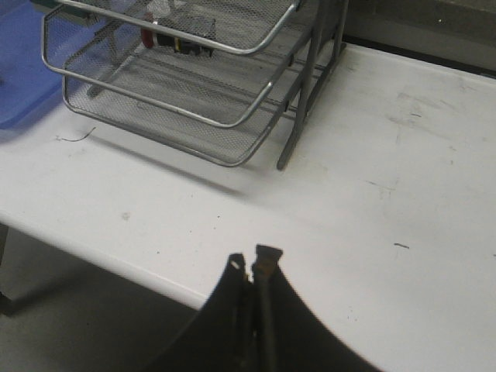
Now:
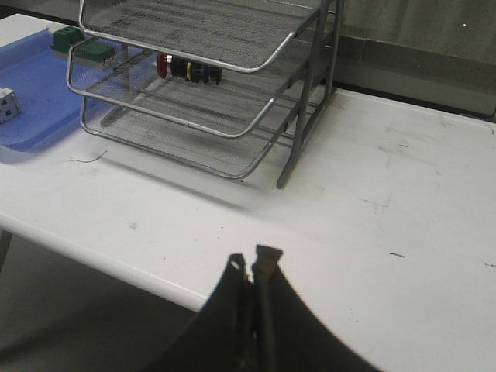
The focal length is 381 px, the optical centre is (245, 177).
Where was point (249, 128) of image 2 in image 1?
[245, 116]
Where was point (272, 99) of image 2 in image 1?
[270, 83]
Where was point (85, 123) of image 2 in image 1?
[69, 99]
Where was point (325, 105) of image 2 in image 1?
[333, 67]
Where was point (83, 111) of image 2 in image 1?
[65, 86]
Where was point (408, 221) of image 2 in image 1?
[415, 206]
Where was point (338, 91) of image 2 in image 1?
[348, 46]
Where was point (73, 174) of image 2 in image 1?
[60, 156]
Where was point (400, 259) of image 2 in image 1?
[404, 250]
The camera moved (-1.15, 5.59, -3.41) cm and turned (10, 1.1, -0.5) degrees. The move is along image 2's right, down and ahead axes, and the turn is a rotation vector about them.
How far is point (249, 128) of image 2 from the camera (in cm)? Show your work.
In image 1: (245, 116)
Lens distortion: small
Corrected for the turn = (245, 116) rotated by (-10, -1.1, 0.5) degrees = (238, 183)
Shift in y = 183 - 128 = 55 px
Pixels from centre = 183 - 177 = 6 px
Depth = (focal length * move down - pixels from centre * move ahead) / shift = (381 * 5.59 - 6 * (-3.41)) / 55 = (2129.79 - (-20.46)) / 55 = 2150.25 / 55 = 39.1 cm
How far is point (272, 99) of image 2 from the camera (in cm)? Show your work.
In image 1: (270, 83)
Lens distortion: small
Corrected for the turn = (270, 83) rotated by (-10, -1.1, 0.5) degrees = (263, 152)
Shift in y = 152 - 99 = 53 px
Pixels from centre = 152 - 177 = -25 px
Depth = (focal length * move down - pixels from centre * move ahead) / shift = (381 * 5.59 - (-25) * (-3.41)) / 53 = (2129.79 - 85.25) / 53 = 2044.54 / 53 = 38.6 cm
